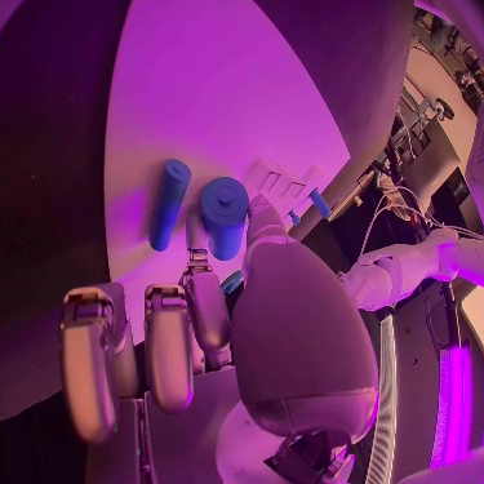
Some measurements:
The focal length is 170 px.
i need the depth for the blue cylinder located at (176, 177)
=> 0.076 m
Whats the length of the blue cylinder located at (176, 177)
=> 0.049 m
